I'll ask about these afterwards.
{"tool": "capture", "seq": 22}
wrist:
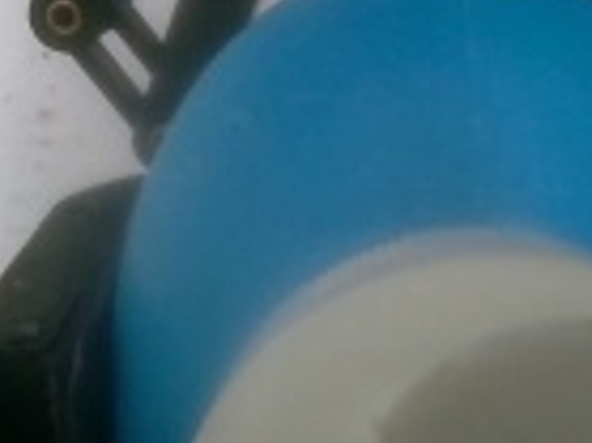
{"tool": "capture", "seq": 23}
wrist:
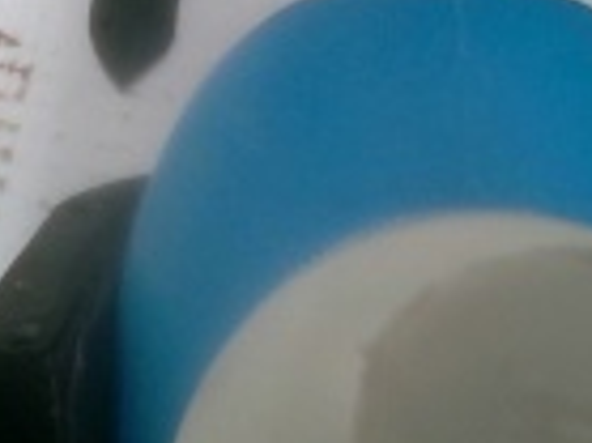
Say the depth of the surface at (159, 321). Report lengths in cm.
7.8 cm
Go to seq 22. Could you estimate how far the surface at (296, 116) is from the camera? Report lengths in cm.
7.4 cm
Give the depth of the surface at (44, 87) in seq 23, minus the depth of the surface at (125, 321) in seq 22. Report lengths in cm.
27.2 cm
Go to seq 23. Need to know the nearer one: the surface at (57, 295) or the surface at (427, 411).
the surface at (427, 411)
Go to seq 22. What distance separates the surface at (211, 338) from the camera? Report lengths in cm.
7.2 cm
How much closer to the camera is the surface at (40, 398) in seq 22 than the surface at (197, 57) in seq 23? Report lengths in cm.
27.8 cm
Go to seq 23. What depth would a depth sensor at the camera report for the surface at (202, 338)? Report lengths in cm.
7.3 cm
